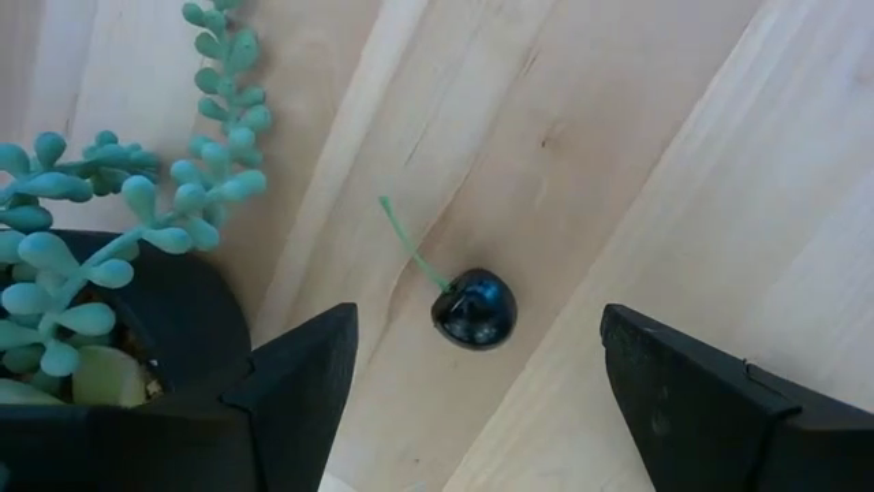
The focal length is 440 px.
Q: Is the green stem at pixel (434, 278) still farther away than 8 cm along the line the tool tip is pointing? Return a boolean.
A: false
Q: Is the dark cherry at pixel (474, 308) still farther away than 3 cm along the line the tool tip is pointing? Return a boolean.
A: false
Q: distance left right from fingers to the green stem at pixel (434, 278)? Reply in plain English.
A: To line the gripper up with the green stem at pixel (434, 278), it needs to move 1.2 cm to the left.
